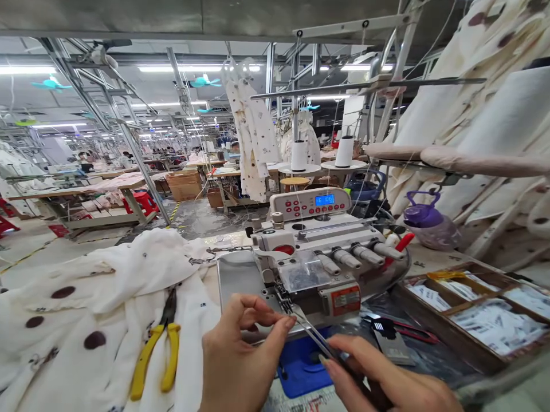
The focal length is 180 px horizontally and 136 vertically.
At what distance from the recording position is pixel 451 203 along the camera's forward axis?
0.570 m

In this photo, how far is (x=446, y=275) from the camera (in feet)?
1.257

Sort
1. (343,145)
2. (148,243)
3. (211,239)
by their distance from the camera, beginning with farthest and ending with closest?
(211,239) → (343,145) → (148,243)

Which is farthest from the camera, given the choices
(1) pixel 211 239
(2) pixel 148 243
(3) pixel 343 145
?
(1) pixel 211 239

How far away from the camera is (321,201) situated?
1.134 ft

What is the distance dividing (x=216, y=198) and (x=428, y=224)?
214.9 cm

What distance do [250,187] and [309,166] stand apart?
0.865m

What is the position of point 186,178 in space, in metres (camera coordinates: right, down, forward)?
(-1.559, -0.633, 3.004)

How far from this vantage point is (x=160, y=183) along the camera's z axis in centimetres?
382.6

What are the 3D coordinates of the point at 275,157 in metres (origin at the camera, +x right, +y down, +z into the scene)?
(0.002, -0.429, 1.205)

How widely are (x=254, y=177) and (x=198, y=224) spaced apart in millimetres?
1233

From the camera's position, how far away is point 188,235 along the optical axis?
201.0 centimetres

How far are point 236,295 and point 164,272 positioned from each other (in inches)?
10.86

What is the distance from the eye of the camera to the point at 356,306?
315 millimetres

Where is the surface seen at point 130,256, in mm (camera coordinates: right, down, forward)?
(-321, 149, 371)

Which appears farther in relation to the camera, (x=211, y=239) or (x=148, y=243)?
(x=211, y=239)

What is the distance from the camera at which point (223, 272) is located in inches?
13.63

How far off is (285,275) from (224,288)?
0.678 ft

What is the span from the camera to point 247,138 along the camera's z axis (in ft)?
3.941

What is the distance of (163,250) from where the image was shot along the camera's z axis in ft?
1.352

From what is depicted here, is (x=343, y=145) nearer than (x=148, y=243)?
No

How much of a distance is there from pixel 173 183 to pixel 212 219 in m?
1.597
